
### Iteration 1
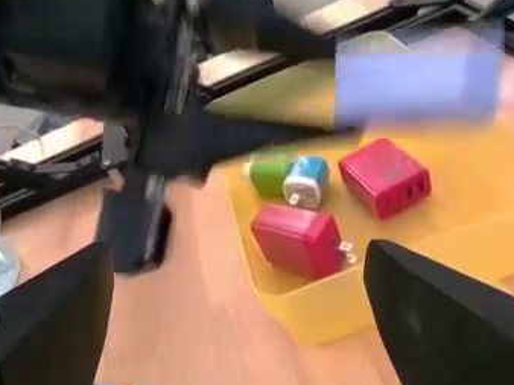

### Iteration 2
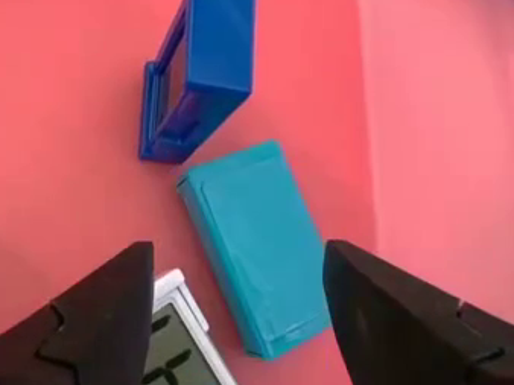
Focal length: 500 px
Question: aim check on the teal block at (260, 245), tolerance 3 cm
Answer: yes

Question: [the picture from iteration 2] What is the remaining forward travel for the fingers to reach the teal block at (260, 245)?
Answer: 3.9 cm or so.

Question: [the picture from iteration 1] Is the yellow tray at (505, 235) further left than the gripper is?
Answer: no

